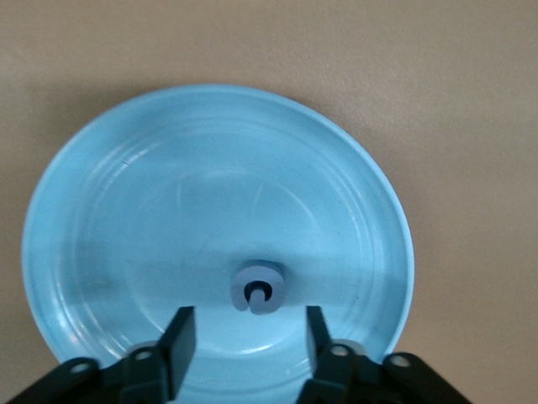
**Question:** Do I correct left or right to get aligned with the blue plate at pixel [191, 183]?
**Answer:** left

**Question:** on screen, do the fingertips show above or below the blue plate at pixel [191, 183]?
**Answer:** below

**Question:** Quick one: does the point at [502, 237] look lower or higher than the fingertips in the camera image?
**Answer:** higher

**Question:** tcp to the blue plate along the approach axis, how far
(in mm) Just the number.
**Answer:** 13

